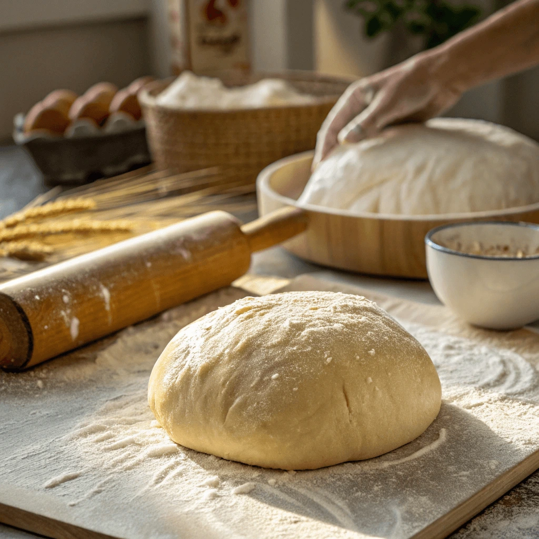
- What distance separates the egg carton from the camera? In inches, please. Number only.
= 46.4
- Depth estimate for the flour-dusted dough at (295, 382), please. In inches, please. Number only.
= 27.9
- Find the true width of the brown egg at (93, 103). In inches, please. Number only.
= 1.5
